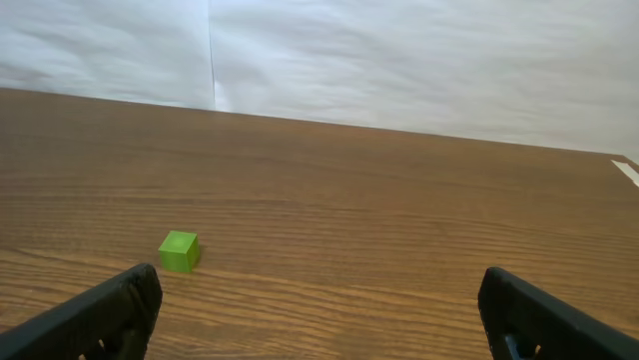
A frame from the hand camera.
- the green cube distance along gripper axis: 13.6 centimetres
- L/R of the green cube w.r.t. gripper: left
